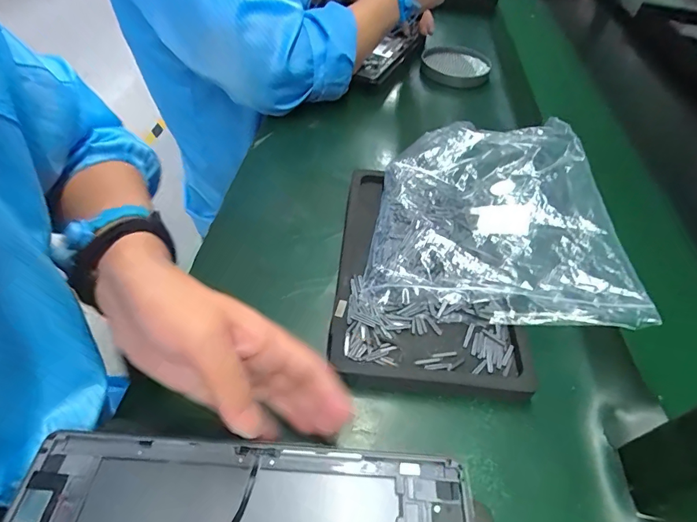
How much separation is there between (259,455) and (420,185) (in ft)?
0.998

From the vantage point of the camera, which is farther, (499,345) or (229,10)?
(229,10)

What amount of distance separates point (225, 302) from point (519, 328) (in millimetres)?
236

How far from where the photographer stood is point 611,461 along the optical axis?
28.4 centimetres

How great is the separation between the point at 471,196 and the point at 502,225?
0.056 meters

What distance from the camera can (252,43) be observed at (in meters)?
0.484

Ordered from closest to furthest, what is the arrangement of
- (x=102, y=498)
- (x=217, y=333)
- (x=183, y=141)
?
(x=217, y=333), (x=102, y=498), (x=183, y=141)

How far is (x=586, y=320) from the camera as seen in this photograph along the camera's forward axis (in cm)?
32.5

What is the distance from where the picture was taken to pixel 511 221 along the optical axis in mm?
406

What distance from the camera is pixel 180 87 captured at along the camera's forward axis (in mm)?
661

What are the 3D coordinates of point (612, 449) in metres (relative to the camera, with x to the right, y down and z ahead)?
(0.186, 0.133, 0.290)

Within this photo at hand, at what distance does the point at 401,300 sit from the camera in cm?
34.2

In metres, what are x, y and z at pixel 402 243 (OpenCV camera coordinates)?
(0.049, -0.016, 0.377)

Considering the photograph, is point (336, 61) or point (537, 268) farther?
point (336, 61)

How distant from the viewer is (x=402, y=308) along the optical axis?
1.136 ft

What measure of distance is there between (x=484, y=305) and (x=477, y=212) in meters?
0.127

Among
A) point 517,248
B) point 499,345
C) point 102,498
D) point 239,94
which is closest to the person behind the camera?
point 102,498

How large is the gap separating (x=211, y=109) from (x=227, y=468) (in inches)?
22.88

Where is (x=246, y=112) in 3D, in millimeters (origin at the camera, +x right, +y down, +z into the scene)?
(-160, -233, 647)

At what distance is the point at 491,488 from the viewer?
0.900 feet

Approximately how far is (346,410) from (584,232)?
281mm

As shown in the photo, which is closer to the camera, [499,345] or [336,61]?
[499,345]

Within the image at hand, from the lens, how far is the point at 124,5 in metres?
0.570
